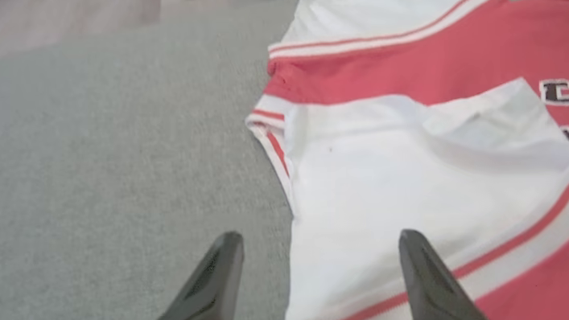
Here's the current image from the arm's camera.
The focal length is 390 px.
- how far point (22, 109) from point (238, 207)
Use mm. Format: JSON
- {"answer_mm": 192}
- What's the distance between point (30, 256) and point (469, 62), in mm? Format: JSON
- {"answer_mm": 244}
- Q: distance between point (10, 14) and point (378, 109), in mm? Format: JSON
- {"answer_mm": 1740}
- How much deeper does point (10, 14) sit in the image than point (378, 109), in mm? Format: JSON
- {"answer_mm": 1324}
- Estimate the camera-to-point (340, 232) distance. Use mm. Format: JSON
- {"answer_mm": 152}
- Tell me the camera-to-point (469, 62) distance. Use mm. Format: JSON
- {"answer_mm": 223}
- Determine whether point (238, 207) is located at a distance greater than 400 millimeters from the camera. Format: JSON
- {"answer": false}
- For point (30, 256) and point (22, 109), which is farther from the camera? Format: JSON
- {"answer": "point (22, 109)"}
